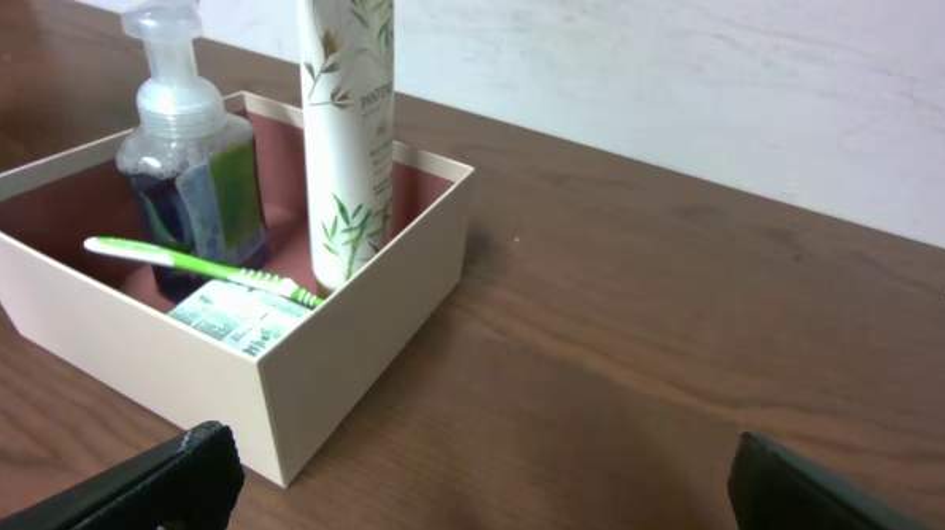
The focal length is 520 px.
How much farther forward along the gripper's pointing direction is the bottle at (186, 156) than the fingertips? 20.8 centimetres.
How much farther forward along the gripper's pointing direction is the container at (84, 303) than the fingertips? 12.7 centimetres.
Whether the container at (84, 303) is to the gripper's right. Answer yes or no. No.
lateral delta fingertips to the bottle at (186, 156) 15.9 centimetres to the left.
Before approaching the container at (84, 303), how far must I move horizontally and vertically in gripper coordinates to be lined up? 17.3 centimetres to the left, 3.0 centimetres down.
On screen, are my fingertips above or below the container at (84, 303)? Below.
